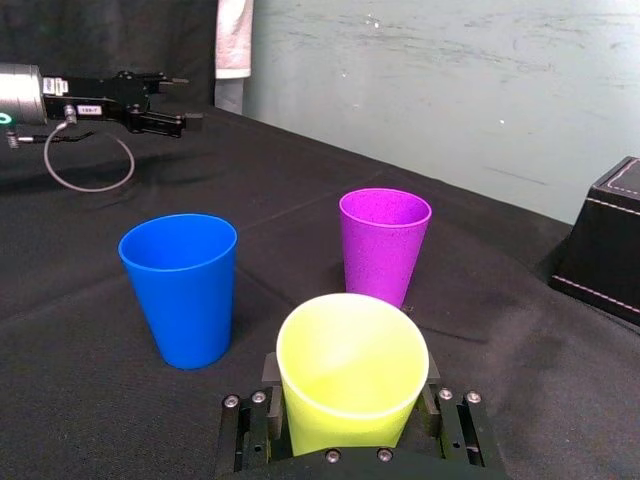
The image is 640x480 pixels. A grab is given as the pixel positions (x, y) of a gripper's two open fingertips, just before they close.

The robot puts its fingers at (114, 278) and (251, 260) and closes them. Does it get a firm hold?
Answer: Yes

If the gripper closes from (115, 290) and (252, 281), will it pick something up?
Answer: Yes

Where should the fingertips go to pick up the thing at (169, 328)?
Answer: [[108, 293], [255, 269]]

